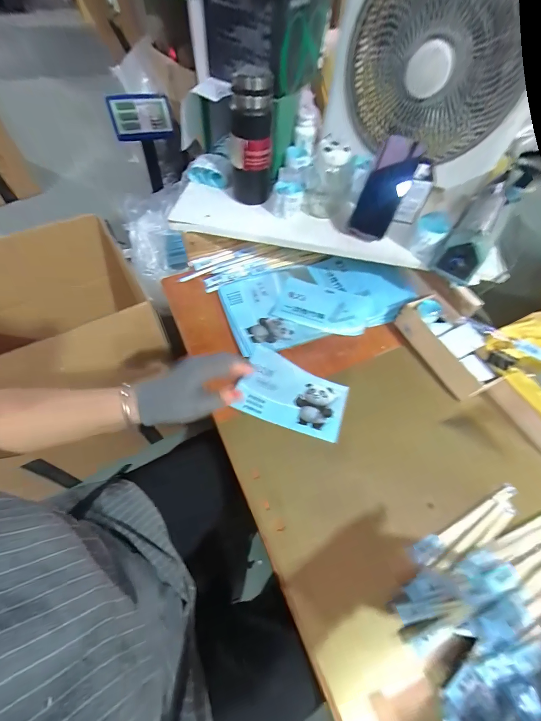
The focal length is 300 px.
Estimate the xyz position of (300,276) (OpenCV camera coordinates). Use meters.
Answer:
(0.070, -0.194, 0.696)

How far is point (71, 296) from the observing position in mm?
781

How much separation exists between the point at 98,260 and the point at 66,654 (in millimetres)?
706

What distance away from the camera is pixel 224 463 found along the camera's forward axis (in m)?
0.586

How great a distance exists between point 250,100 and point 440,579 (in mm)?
805

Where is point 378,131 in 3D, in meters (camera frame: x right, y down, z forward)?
(0.228, -0.483, 0.640)

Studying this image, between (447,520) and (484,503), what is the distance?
0.070m

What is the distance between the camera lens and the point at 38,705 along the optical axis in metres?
0.173

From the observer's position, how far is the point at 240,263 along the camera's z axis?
0.711 m

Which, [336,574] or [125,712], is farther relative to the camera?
[336,574]

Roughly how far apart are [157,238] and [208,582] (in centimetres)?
98.2

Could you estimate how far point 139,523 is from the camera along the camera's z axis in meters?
0.462

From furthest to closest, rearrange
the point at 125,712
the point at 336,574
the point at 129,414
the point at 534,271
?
the point at 534,271 > the point at 336,574 > the point at 129,414 > the point at 125,712

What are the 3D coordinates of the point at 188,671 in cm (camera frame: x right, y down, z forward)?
(-10.1, 38.1, 37.0)

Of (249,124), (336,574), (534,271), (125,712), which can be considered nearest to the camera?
(125,712)

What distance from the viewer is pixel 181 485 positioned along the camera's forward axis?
56.3 cm

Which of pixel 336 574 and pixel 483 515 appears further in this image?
pixel 483 515

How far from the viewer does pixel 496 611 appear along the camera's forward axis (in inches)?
14.84

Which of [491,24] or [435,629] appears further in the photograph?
[491,24]

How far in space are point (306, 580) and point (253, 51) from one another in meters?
0.910

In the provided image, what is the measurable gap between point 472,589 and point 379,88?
90.3 centimetres

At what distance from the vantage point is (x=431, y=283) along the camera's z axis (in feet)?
2.052

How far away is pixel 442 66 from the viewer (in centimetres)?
54.1
